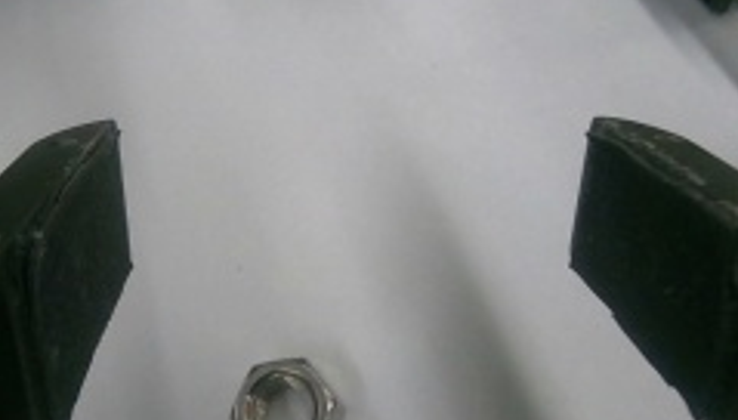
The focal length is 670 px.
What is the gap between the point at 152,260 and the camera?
16.8 cm

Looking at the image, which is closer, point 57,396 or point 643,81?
point 57,396

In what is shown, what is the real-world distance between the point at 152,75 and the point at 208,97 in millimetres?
21

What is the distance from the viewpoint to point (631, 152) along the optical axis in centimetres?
9.0

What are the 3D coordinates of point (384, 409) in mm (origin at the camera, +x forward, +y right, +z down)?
(147, 3, 43)

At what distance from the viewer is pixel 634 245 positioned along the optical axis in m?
0.091

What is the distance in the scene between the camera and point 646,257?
0.088 m

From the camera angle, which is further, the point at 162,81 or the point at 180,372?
the point at 162,81

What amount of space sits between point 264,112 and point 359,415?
84 mm

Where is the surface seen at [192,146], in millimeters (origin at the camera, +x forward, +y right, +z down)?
(181, -49, -17)

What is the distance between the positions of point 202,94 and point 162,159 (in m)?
0.023

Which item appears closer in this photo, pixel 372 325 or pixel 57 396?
pixel 57 396

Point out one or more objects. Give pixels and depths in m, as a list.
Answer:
- nut (285, 409): 0.149 m

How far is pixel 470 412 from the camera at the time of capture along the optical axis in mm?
145

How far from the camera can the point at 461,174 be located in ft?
0.555

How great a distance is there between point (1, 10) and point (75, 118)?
0.197 ft

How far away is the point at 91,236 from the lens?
0.271 ft

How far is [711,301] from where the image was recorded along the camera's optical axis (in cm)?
7.8
